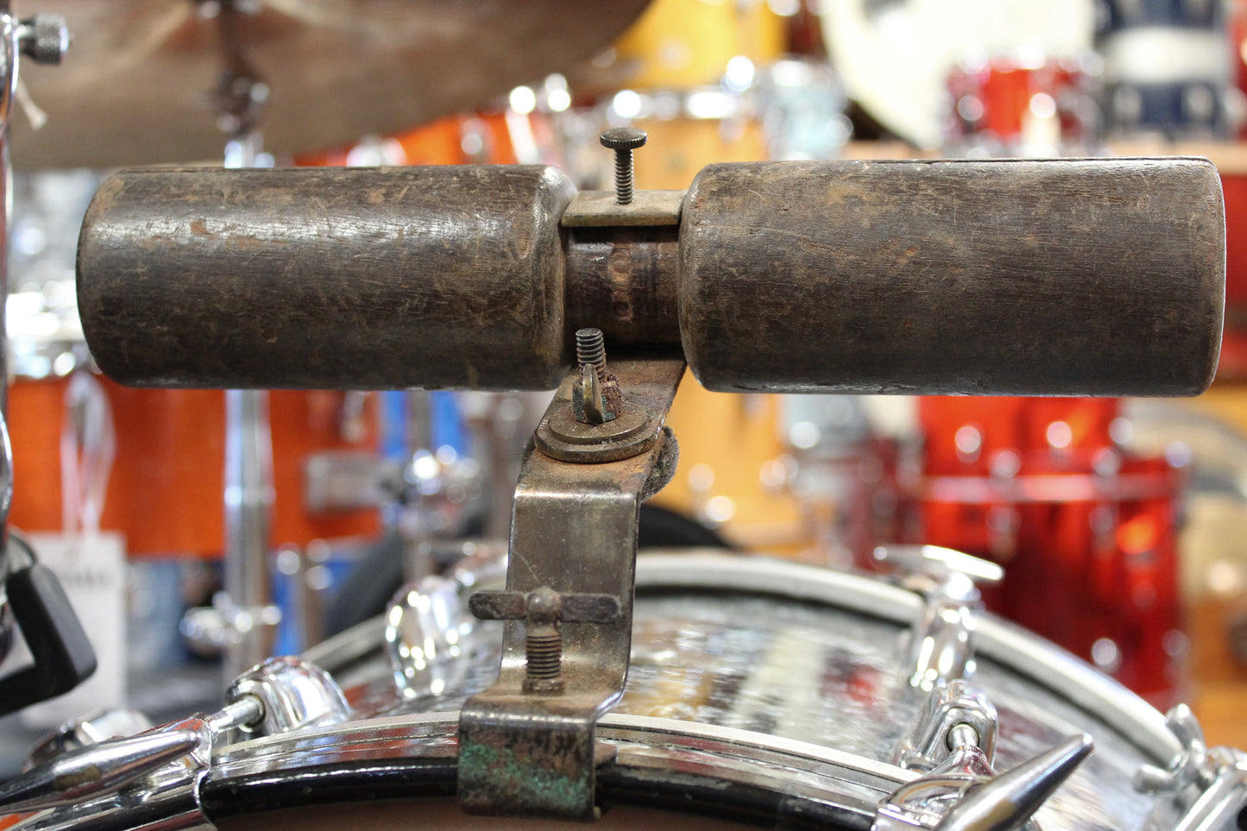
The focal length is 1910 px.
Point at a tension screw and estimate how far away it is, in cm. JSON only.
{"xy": [544, 626], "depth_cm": 36.7}
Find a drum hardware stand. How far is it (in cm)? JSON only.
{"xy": [568, 588], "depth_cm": 37.5}
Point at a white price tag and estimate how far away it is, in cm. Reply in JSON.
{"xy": [96, 614], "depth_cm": 90.0}
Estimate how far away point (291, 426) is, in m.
1.092
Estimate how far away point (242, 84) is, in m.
0.760
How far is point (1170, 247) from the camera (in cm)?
37.5
